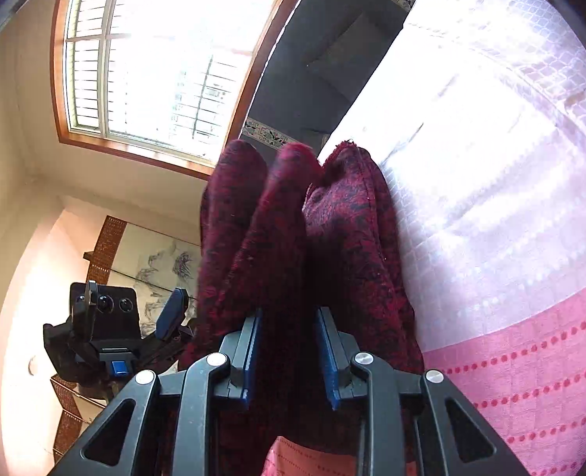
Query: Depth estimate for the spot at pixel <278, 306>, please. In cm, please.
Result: Approx. 11.2 cm.
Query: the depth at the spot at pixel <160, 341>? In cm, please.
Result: Approx. 19.7 cm.
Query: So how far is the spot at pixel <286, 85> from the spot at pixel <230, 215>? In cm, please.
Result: Approx. 113.6 cm.
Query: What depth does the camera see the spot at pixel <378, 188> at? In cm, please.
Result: Approx. 18.7 cm.
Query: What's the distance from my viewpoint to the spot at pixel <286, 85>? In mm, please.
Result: Approx. 989 mm.
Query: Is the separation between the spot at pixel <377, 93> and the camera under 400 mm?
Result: Yes.
